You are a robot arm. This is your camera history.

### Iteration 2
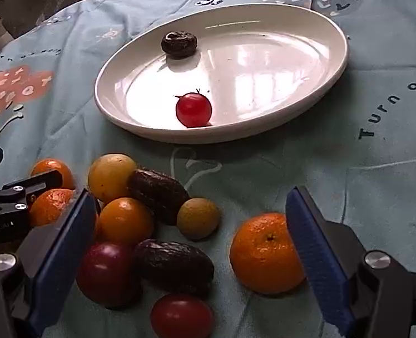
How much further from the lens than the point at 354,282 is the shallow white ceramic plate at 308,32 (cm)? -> 26.6 cm more distance.
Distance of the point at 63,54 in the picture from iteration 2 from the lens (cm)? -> The depth is 43.9 cm.
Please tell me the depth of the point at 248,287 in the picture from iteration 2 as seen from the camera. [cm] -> About 18.0 cm from the camera.

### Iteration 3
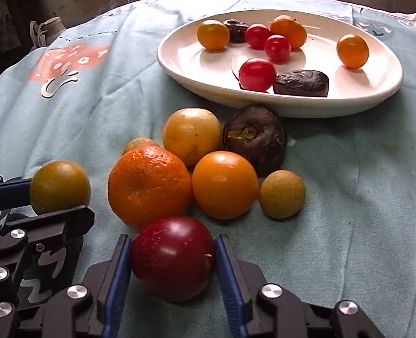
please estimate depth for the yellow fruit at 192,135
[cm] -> I'd estimate 15.3 cm.
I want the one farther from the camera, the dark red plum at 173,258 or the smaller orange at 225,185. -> the smaller orange
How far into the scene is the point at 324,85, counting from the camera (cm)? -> 17.6 cm from the camera.

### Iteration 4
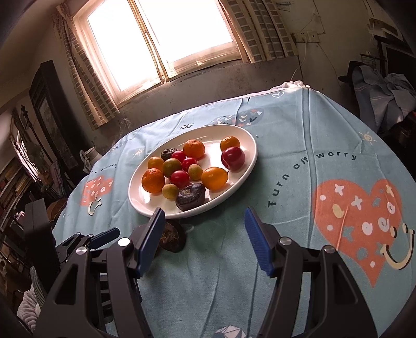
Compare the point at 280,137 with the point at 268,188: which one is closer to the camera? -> the point at 268,188
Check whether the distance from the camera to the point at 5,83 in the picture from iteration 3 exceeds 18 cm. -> Yes.
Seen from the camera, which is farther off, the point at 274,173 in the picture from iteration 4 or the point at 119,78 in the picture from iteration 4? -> It would be the point at 119,78 in the picture from iteration 4.
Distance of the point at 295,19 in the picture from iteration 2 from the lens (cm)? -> Depth: 35.7 cm.
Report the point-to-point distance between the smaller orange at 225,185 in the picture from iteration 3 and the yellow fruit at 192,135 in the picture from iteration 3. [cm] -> Somewhere around 4.1 cm.
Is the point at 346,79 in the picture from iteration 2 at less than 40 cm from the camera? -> Yes.
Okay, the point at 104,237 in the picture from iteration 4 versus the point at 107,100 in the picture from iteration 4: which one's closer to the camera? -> The closer one is the point at 104,237 in the picture from iteration 4.
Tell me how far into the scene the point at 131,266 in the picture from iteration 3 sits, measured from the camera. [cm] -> About 10.6 cm from the camera.
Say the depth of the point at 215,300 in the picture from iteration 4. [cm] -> Its depth is about 12.3 cm.
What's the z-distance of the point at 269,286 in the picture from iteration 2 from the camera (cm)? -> Close to 16.5 cm.
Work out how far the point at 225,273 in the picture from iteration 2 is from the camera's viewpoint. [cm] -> The camera is 19.1 cm from the point at 225,273 in the picture from iteration 2.
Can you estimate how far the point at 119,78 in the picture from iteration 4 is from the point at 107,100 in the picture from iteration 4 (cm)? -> Best guess: 24.6 cm.
